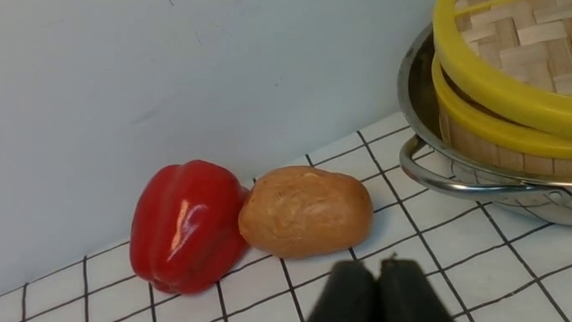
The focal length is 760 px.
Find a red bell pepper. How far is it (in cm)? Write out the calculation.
Location: (185, 248)
Endpoints: (189, 162), (189, 293)
Size in the image = 293 - 162 = 131 px
Physical size: about 9.1 cm
Depth = focal length * physical size / size in the image = 760 * 9.1 / 131 = 52.8 cm
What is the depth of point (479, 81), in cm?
47.2
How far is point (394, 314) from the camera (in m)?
0.097
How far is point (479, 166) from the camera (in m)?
0.464
